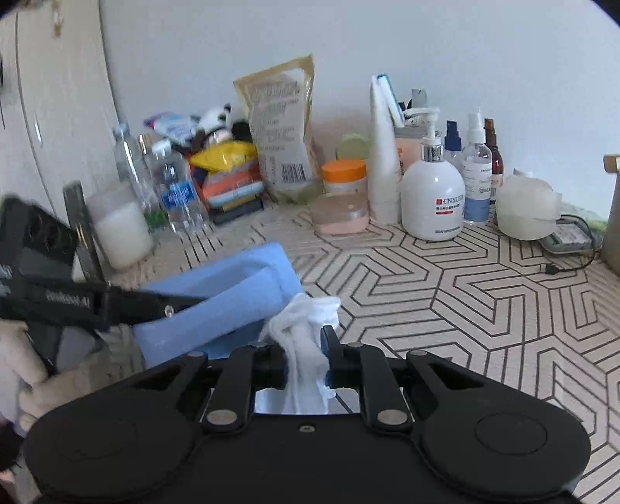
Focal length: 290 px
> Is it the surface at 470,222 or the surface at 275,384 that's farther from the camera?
the surface at 470,222
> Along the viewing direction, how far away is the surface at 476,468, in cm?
3.5cm
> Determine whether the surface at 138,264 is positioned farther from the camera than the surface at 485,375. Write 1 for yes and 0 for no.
1
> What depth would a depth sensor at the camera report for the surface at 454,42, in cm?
28.3cm
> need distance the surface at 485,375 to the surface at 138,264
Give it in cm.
46.3cm
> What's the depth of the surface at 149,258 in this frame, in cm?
40.8cm
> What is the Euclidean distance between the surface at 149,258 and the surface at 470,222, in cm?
46.3cm
